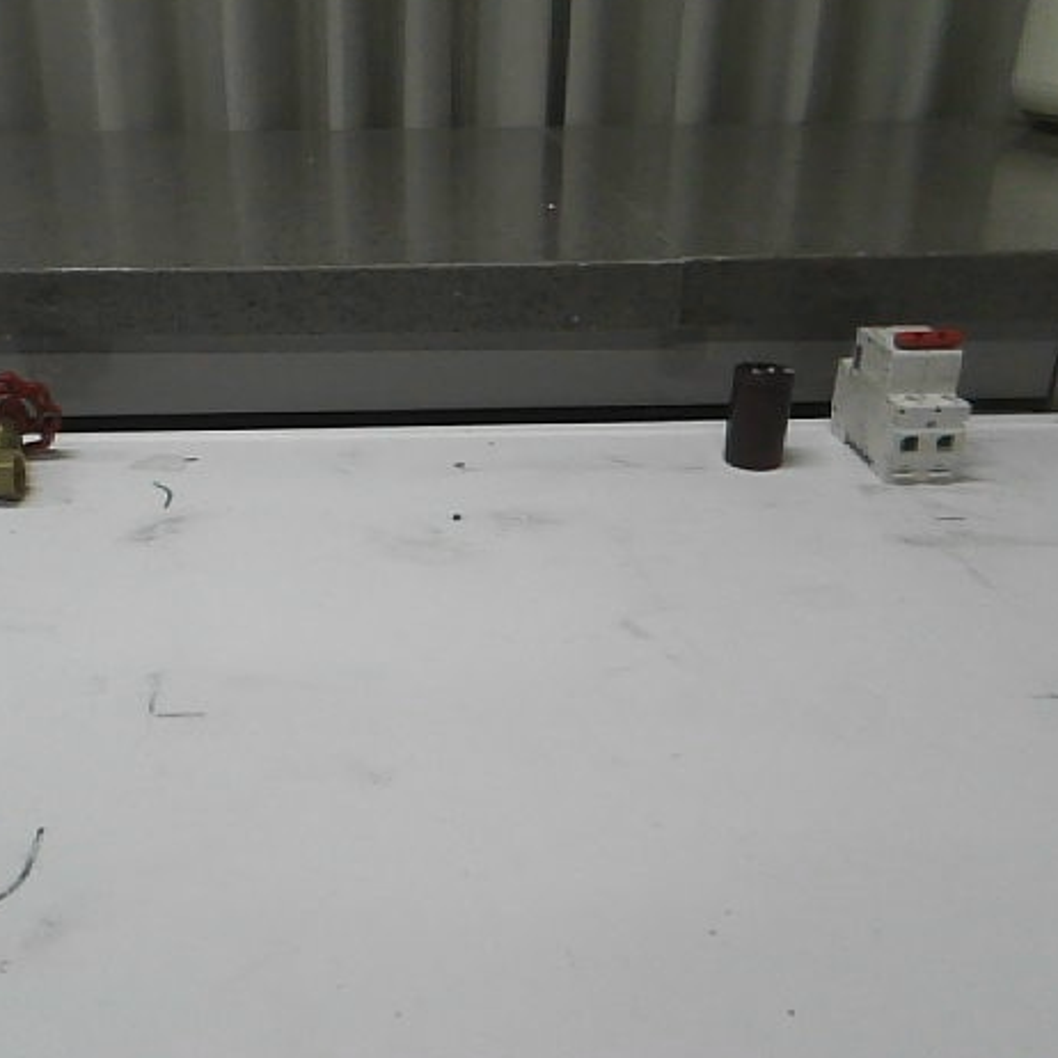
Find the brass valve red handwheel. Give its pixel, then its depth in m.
(10, 417), 0.600 m
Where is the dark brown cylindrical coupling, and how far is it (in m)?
(761, 395), 0.575 m
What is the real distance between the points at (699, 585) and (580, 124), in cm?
85.7
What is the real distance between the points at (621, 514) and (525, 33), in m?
0.802
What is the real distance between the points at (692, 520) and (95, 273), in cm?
34.6
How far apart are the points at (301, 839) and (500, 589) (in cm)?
17.2
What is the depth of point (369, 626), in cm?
46.1
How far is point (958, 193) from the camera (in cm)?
130.1
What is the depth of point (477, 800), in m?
0.360
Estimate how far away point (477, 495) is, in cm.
57.3
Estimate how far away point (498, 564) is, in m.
0.506
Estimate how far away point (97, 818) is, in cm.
35.4
